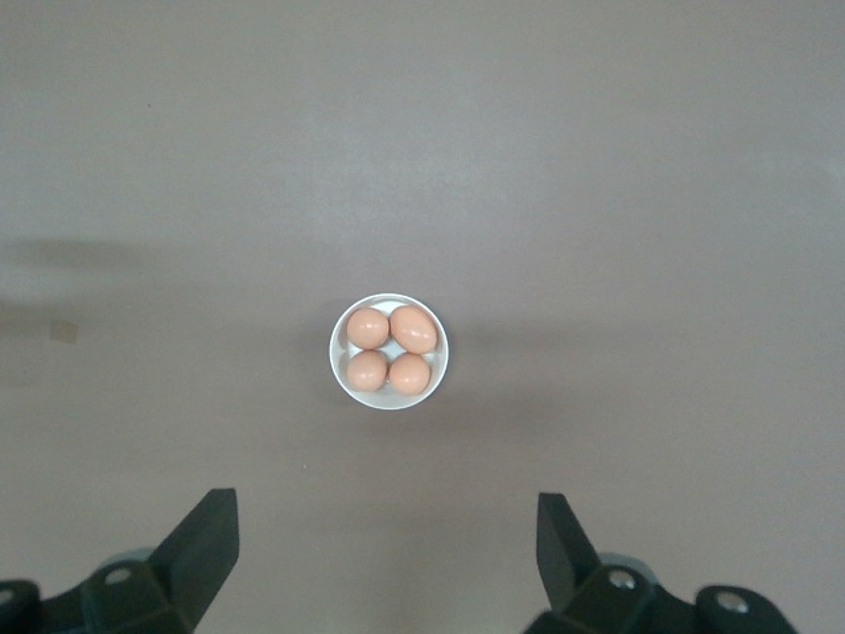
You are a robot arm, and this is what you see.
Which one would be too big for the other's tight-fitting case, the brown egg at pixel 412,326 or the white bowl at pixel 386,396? the white bowl
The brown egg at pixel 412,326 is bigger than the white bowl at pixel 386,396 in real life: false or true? false
